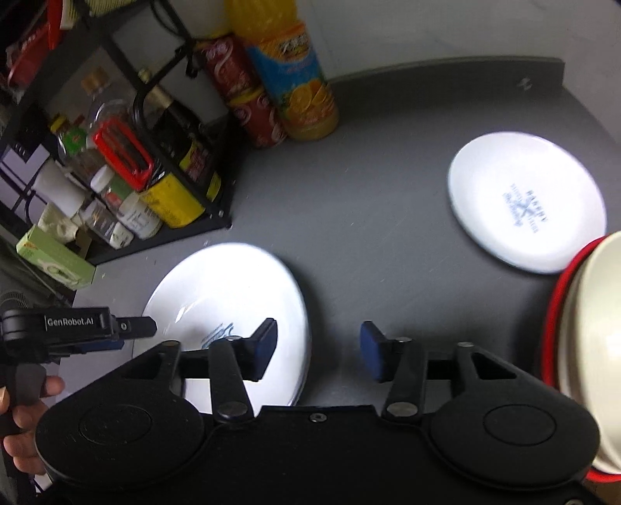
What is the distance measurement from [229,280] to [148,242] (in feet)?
0.659

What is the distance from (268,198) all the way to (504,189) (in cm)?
28.1

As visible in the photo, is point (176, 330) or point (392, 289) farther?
point (176, 330)

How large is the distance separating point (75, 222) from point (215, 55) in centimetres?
36.1

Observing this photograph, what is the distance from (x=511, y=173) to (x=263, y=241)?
0.956 feet

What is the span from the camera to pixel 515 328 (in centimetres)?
19.5

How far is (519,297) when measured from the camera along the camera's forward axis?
0.205m

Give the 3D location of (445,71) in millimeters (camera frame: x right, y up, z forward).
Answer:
(194, 283, 343)

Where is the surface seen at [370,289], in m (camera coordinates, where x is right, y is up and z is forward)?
(0.046, -0.030, 0.256)

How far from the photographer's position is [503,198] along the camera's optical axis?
245 mm

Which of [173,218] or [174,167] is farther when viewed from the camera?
[173,218]

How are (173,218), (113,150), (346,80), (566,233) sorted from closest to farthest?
(566,233)
(113,150)
(173,218)
(346,80)

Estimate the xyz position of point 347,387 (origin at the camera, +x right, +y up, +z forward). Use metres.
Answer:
(0.023, -0.109, 0.220)

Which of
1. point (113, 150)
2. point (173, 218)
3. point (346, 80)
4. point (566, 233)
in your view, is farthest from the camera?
point (346, 80)

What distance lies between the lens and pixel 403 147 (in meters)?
0.331

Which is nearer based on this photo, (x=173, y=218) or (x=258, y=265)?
(x=258, y=265)

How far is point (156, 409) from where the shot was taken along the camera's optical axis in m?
0.050

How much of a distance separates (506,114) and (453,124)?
8.9 cm

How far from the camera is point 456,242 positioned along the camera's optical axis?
25.0 cm

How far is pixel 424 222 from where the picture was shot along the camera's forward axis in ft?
0.891

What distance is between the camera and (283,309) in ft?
0.762

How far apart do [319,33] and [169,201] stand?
0.309 metres

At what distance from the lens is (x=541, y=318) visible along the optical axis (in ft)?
0.619
